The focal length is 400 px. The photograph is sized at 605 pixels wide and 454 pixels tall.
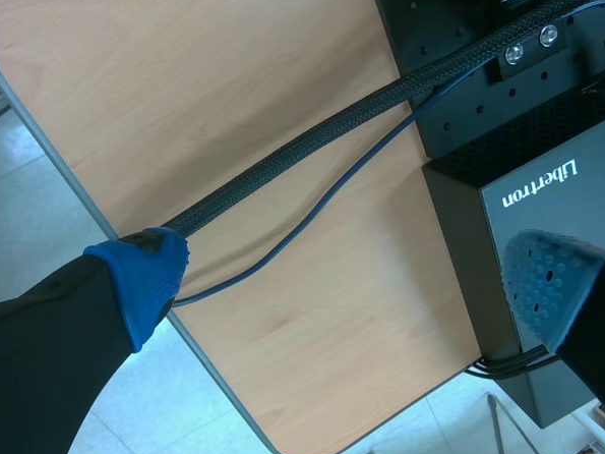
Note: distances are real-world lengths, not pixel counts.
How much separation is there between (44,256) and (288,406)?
85.0 centimetres

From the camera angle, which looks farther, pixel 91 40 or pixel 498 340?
pixel 498 340

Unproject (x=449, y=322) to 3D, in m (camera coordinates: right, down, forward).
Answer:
(0.144, 0.093, 0.386)

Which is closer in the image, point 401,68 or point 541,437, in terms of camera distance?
point 401,68

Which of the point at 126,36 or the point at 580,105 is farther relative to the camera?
the point at 580,105

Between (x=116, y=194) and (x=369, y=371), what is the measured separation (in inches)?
10.74

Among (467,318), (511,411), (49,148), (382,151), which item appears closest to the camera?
(49,148)

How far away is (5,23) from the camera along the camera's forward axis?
0.233 m

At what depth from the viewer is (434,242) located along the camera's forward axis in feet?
1.155

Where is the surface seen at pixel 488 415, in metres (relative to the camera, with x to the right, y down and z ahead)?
(0.719, 0.730, 1.515)

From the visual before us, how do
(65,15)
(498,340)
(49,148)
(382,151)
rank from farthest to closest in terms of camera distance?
(498,340)
(382,151)
(49,148)
(65,15)

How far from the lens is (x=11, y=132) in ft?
2.819

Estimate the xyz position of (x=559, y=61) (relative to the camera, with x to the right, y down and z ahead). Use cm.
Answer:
(20.5, -13.2, 31.3)

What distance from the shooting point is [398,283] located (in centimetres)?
35.7

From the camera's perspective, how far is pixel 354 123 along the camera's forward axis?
26.6cm

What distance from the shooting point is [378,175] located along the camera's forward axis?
0.319 metres

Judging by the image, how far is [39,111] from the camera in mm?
252

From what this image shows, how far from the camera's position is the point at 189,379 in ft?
3.831

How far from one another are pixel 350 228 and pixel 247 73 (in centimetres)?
14.2

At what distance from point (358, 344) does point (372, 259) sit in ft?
0.283

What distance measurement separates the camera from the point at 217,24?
258mm

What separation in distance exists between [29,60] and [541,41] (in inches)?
13.70

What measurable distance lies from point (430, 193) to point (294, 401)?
0.227 metres
